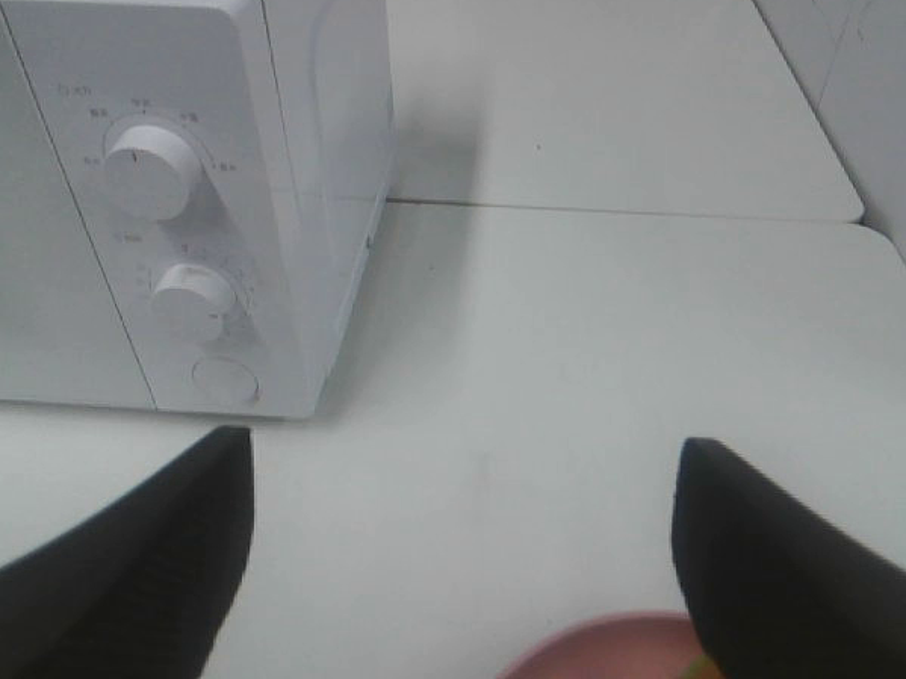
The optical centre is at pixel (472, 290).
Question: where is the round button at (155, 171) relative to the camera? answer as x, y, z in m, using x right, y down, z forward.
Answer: (-0.131, -0.048, 0.313)

